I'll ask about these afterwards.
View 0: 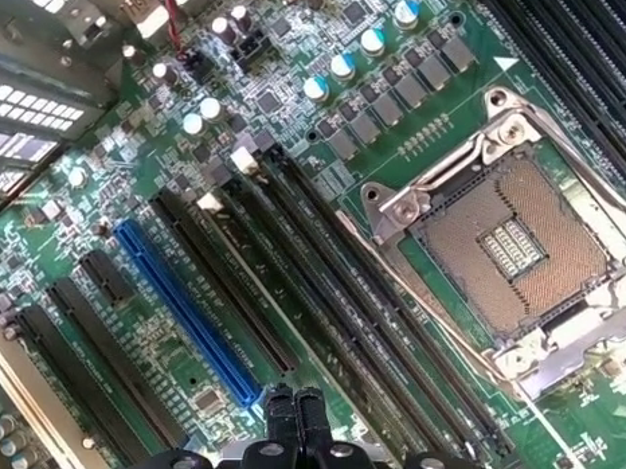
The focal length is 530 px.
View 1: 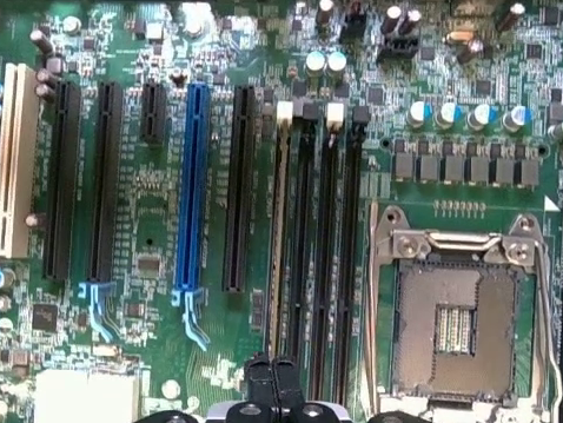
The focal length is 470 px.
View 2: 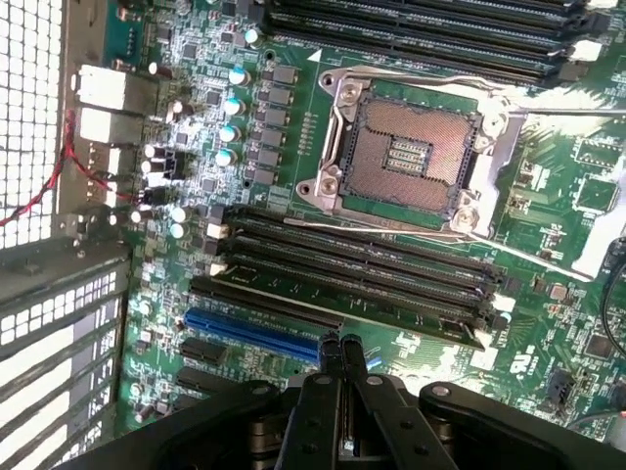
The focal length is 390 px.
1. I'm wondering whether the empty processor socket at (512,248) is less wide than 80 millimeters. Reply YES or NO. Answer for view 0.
YES
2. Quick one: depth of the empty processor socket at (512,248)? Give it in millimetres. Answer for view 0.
196 millimeters
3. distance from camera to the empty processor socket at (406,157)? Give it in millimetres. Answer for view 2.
193 millimeters
